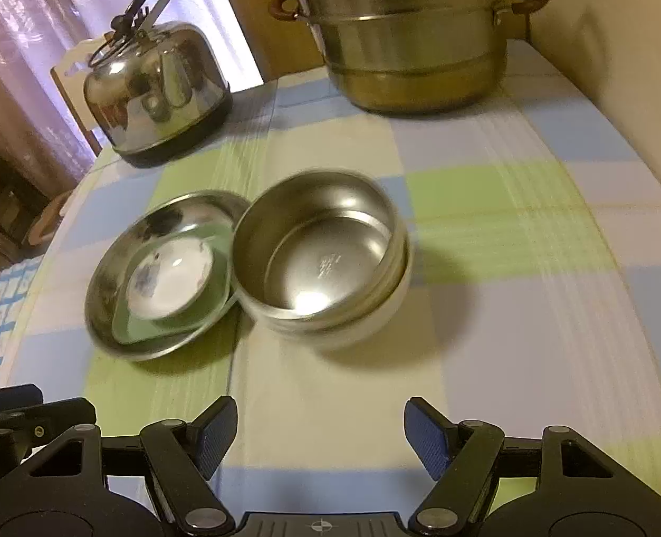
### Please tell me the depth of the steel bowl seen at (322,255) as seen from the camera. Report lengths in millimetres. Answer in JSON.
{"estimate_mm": 289}

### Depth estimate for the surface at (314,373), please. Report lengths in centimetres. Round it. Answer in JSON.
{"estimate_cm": 29}

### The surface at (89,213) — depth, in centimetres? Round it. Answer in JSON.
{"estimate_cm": 55}

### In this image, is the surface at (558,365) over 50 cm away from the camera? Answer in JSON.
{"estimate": false}

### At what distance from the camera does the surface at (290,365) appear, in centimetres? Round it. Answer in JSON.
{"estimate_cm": 30}

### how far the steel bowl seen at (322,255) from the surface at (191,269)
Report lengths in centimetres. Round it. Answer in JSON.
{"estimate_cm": 17}

